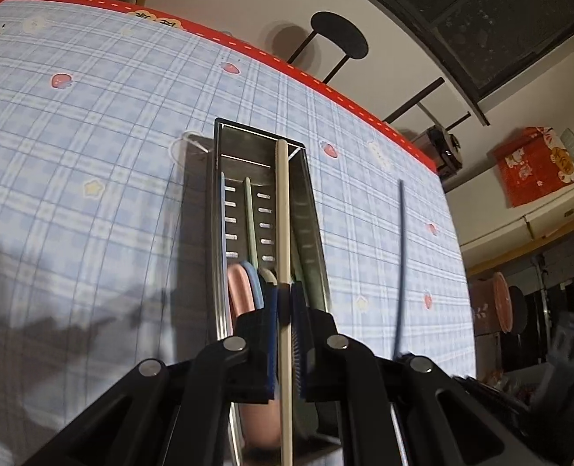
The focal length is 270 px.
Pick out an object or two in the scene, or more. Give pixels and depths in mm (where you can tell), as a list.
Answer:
- green handle [250,216]: 244 mm
- metal tray [310,225]: 234 mm
- cream chopstick [283,216]: 146 mm
- blue spoon [258,290]

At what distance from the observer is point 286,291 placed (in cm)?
12.7

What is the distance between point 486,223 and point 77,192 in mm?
1925

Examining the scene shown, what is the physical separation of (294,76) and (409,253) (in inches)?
13.47

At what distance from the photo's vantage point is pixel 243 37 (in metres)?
0.923

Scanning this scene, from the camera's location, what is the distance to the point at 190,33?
302mm

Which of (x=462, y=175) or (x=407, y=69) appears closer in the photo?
(x=407, y=69)

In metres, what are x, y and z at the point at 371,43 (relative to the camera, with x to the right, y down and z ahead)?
(0.381, -0.841, 0.942)

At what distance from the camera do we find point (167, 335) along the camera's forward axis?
169 millimetres

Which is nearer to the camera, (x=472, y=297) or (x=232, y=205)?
(x=232, y=205)

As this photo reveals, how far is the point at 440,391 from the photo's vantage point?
2.15 inches

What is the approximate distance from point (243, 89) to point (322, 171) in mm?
149

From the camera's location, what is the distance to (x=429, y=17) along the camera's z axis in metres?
0.838

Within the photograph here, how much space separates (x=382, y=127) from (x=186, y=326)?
52.0 centimetres

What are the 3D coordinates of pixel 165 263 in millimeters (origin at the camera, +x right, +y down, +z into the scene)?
(-92, 24, 188)

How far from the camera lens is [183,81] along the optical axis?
0.261 metres

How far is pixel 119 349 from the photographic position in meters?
0.145

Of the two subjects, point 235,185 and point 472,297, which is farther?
point 472,297
